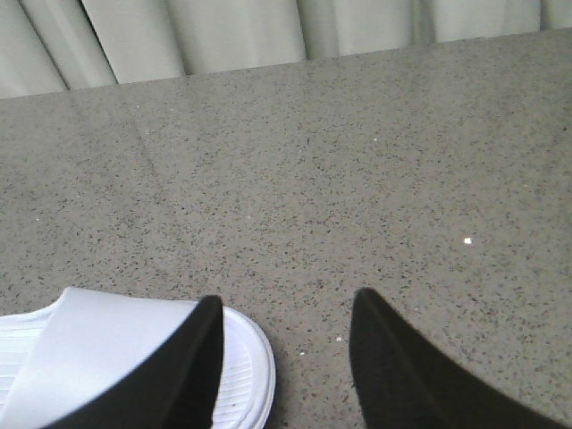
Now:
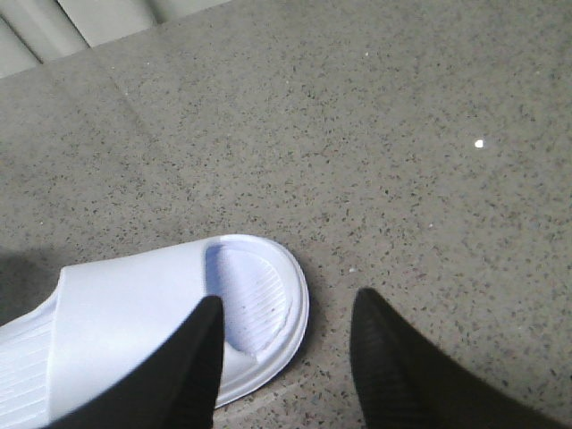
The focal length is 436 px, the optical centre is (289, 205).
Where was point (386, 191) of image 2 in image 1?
[379, 269]
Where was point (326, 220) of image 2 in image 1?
[320, 287]
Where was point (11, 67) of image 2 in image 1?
[38, 87]
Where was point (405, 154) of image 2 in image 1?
[400, 237]
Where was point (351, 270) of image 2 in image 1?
[338, 339]
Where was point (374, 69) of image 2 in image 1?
[380, 154]
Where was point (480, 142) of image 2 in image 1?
[468, 239]
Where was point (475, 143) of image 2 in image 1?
[464, 239]
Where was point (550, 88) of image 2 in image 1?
[535, 201]
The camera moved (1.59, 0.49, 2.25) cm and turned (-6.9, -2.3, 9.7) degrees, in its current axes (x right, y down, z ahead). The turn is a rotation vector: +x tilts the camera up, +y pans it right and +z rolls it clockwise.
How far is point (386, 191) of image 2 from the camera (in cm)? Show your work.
Match in image 1: (379, 269)
Lens distortion: small
With the camera's turn undone = (379, 269) rotated by (6.9, 2.3, -9.7) degrees = (402, 199)
Disparity in x = 402 - 386 = 16 px
Pixels from centre = 402 - 289 = 113 px
Depth = (focal length × move right - pixels from centre × move ahead) / disparity = (436 × 1.59 - 113 × 2.25) / 16 = (693.24 - 254.25) / 16 = 438.99 / 16 = 27.4 cm
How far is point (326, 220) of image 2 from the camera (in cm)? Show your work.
Match in image 1: (320, 287)
Lens distortion: small
With the camera's turn undone = (320, 287) rotated by (6.9, 2.3, -9.7) degrees = (346, 226)
Disparity in x = 346 - 326 = 20 px
Pixels from centre = 346 - 289 = 57 px
Depth = (focal length × move right - pixels from centre × move ahead) / disparity = (436 × 1.59 - 57 × 2.25) / 20 = (693.24 - 128.25) / 20 = 564.99 / 20 = 28.2 cm
